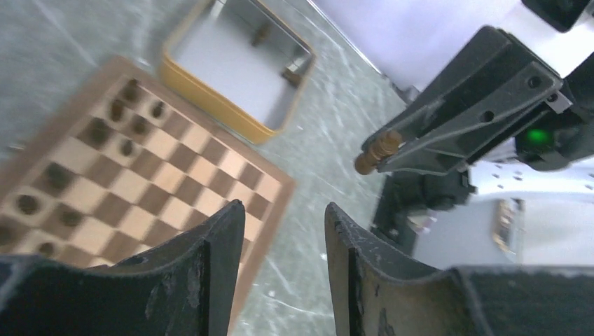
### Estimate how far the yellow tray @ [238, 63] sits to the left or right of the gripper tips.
0.088 metres left.

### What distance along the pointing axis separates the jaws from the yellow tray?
Roughly 0.350 metres.

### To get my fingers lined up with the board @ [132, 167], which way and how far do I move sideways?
0.180 metres left.

